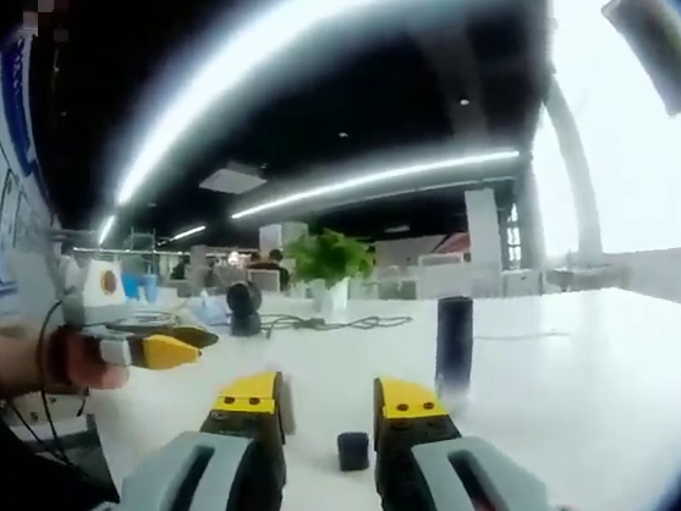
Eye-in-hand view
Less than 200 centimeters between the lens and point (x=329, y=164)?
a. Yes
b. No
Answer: b
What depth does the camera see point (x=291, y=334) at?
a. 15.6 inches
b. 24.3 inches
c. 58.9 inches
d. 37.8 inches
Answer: b
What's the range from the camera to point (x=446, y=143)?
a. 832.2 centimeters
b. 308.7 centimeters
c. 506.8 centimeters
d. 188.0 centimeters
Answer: b
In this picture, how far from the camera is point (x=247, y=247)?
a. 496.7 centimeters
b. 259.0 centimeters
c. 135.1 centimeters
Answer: a
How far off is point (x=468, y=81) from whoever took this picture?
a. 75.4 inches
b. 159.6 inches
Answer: a
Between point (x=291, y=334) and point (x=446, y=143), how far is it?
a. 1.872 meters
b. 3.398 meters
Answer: b
